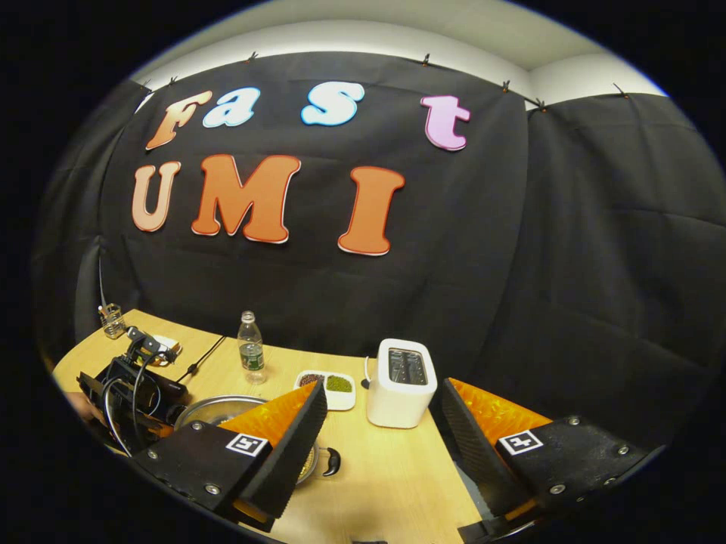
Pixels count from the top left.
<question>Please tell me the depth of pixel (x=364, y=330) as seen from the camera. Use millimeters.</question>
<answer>Around 911 millimeters</answer>
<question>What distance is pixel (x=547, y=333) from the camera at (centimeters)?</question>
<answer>Around 64.1 centimeters</answer>
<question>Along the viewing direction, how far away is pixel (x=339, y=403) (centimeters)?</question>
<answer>Around 57.3 centimeters</answer>
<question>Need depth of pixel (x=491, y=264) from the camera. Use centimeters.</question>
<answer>Around 80.6 centimeters</answer>
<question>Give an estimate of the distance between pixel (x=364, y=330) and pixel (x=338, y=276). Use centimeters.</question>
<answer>Around 25.8 centimeters</answer>
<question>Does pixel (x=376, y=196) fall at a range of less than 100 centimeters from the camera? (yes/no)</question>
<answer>Yes</answer>
